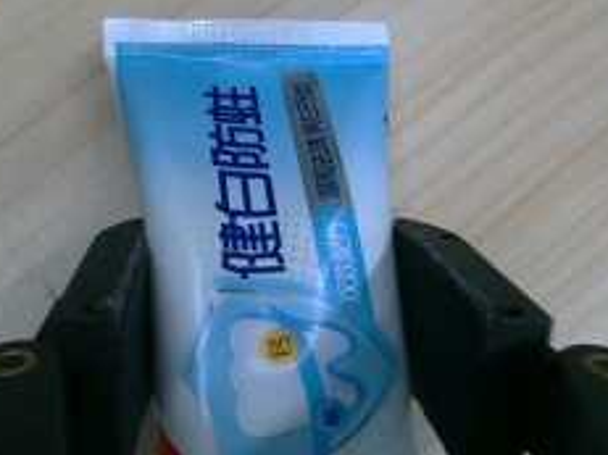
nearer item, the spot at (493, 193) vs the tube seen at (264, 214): The tube seen at (264, 214)
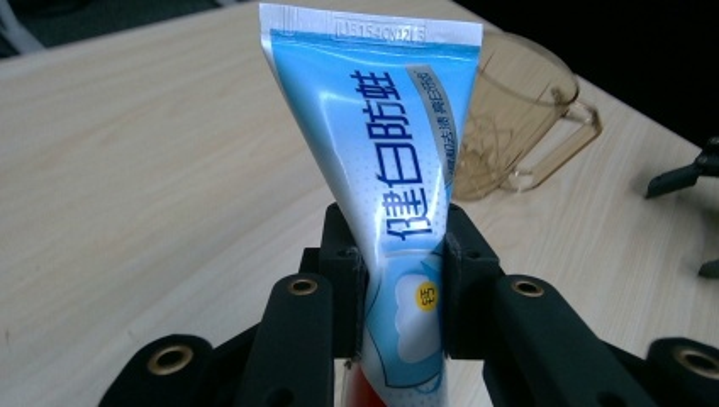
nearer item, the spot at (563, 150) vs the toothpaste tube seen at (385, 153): The toothpaste tube seen at (385, 153)
